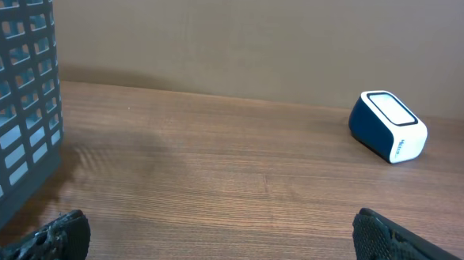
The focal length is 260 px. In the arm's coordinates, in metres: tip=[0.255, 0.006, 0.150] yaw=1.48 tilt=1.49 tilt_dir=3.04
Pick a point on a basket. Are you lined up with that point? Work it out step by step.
Basket: at (15, 114)
Going straight down, the gripper lands: below the picture
Offset right in the picture ~ -0.196 m
Offset up in the picture ~ 0.154 m
Picture right, in the arm's axes = (cos(yaw), sin(yaw)) = (cos(1.48), sin(1.48)) = (0.091, 0.996)
Picture up, in the arm's axes = (-sin(yaw), cos(yaw)) = (-0.996, 0.091)
Move = offset right * picture right + offset up * picture up = -0.196 * (0.091, 0.996) + 0.154 * (-0.996, 0.091) = (-0.171, -0.181) m
Goal = tip + move = (0.255, 0.006) + (-0.171, -0.181) = (0.084, -0.175) m
Length of the move = sqrt((-0.171)**2 + (-0.181)**2) = 0.249 m
Lined up (within 0.02 m)? 0.249 >= 0.02, so no
